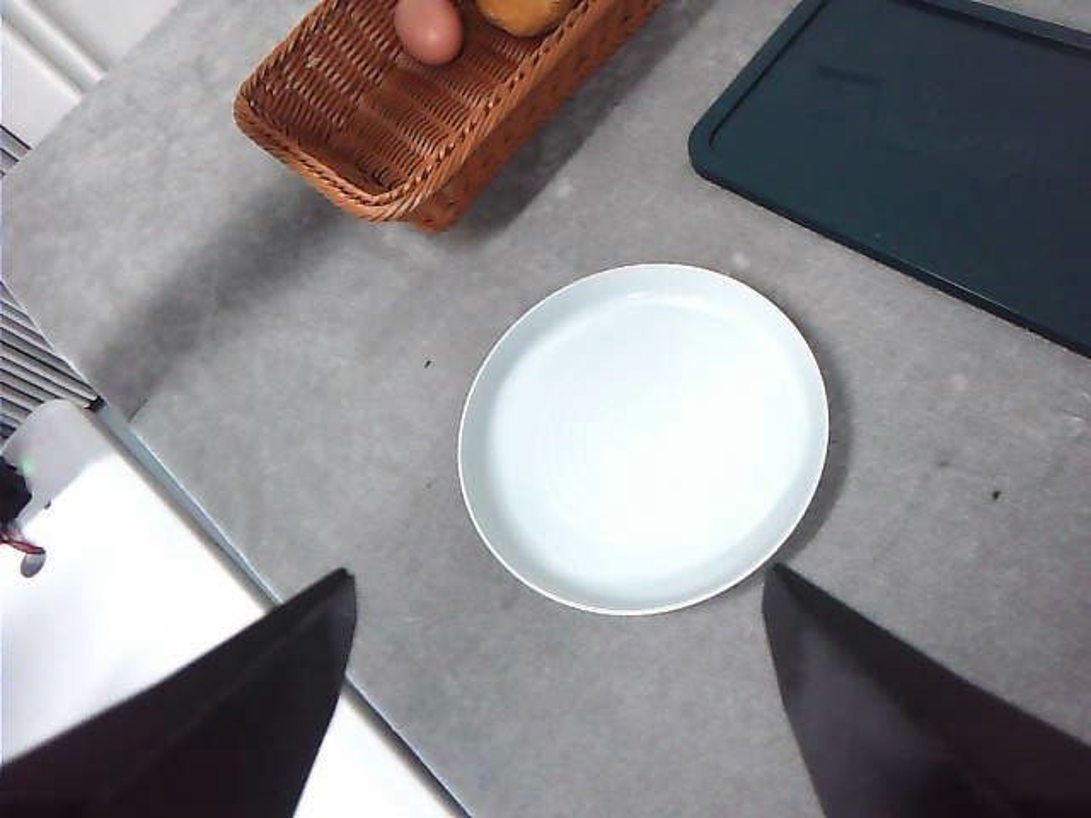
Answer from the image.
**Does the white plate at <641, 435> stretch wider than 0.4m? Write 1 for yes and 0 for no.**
0

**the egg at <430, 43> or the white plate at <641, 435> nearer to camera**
the white plate

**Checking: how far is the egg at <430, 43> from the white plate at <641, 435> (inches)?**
11.9in

